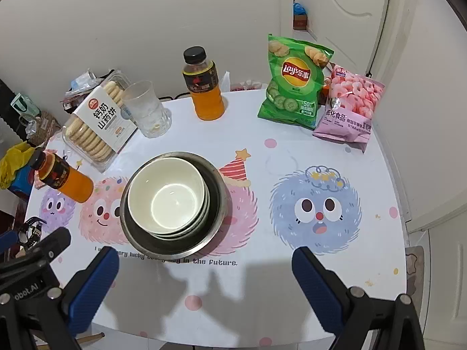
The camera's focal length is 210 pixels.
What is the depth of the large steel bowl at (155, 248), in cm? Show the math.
Actual size ≈ 18.3 cm
Edges: (137, 249), (209, 162)
Size in the image = √((209 − 137)² + (249 − 162)²) = 113 px
Distance from the camera = focal length × actual size / size in the image = 210 × 18.3 / 113 = 34.0 cm
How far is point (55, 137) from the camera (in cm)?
56.9
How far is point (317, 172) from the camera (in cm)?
34.3
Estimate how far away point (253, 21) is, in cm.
67.5
